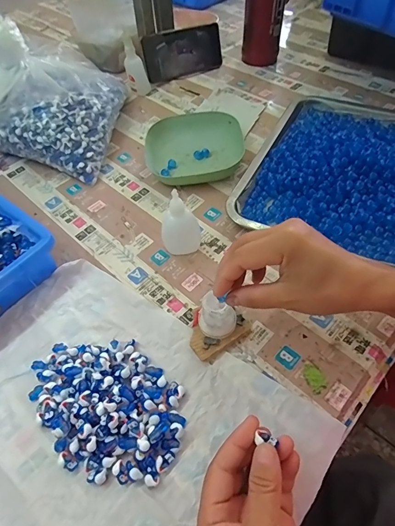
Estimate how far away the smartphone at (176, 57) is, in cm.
67.6
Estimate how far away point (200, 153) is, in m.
0.517
